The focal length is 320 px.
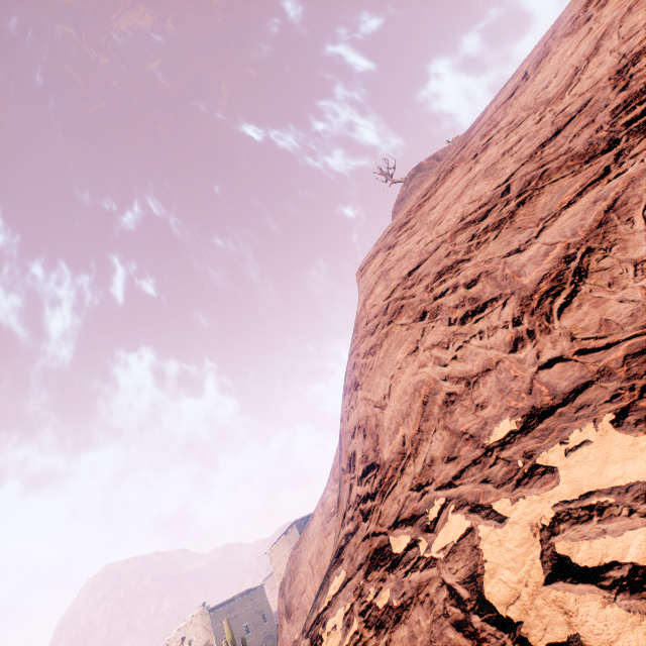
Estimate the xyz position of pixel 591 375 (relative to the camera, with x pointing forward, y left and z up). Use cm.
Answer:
(241, -201, -40)

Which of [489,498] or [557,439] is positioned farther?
[489,498]

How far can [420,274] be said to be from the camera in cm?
649

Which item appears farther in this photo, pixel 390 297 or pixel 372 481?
pixel 390 297

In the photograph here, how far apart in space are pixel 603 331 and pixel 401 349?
3.00 metres

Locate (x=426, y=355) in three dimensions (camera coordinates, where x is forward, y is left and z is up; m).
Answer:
(4.74, -1.52, -0.48)

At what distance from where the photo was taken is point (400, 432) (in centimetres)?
465

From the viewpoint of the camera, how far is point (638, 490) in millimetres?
1511

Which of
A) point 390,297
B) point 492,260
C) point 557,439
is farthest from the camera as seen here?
point 390,297

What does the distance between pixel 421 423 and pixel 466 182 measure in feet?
19.3

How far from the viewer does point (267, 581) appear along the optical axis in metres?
74.2

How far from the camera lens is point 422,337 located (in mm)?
5004

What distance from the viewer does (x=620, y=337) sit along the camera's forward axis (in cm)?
243

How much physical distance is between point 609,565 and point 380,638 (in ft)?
6.07

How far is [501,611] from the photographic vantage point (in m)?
1.66

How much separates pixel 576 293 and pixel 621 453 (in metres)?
1.78

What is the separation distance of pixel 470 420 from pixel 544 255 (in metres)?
2.02

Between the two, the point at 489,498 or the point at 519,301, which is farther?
the point at 519,301

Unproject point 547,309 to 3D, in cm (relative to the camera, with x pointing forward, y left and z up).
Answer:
(322, -224, 14)

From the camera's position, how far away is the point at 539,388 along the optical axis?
2809 millimetres

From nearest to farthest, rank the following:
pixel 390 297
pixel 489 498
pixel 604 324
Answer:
1. pixel 489 498
2. pixel 604 324
3. pixel 390 297

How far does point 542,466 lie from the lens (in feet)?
7.12

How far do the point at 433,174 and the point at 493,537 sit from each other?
457 inches
